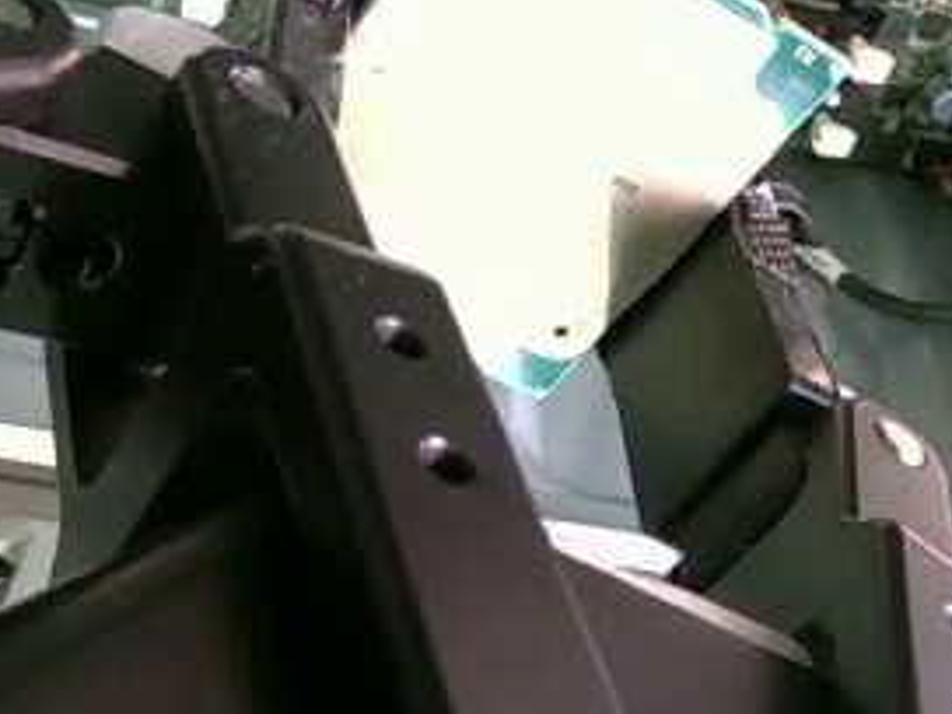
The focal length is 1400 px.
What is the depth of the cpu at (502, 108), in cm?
15.2
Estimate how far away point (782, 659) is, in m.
0.097
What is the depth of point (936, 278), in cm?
31.9
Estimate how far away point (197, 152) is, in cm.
10.8
